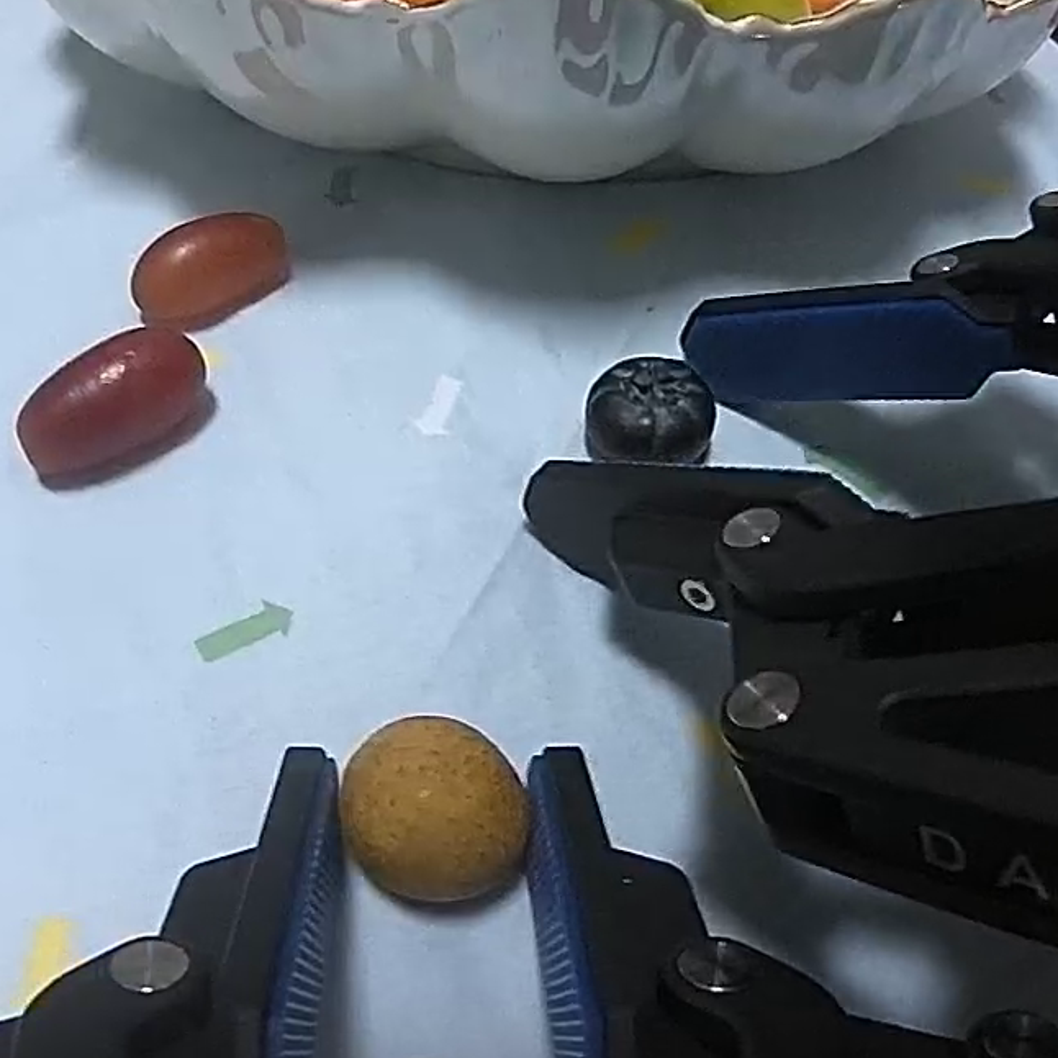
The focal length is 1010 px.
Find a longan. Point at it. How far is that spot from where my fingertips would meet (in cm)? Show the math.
Where the fingertips would meet: at (429, 787), depth ≈ 13.1 cm
Longan: at (434, 831), depth ≈ 11.0 cm
Ahead = object depth - fingertip depth = 11.0 - 13.1 = -2.1 cm
Right of the fingertips ≈ 0.1 cm
Down from the fingertips ≈ 0.0 cm
Distance = √(ahead² + right² + down²) = √((-2.1)² + 0.1² + 0.0²) = 2.1 cm
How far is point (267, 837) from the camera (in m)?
0.10
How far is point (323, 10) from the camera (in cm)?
14.3
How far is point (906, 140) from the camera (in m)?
0.23
